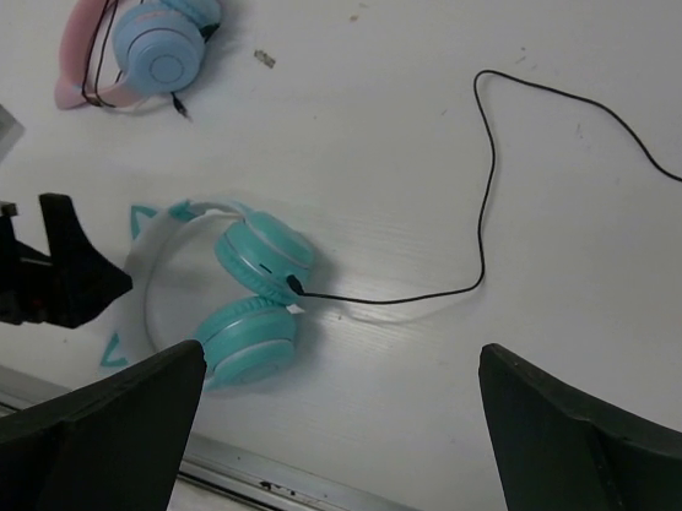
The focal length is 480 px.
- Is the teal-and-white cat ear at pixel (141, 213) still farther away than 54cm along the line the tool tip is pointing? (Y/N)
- N.
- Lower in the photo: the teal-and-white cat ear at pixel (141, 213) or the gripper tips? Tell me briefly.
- The gripper tips are lower in the photo.
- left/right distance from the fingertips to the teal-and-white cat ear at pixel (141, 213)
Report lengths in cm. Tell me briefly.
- Close to 21.2cm to the left.
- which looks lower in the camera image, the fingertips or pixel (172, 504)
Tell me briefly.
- Pixel (172, 504) is lower in the camera image.
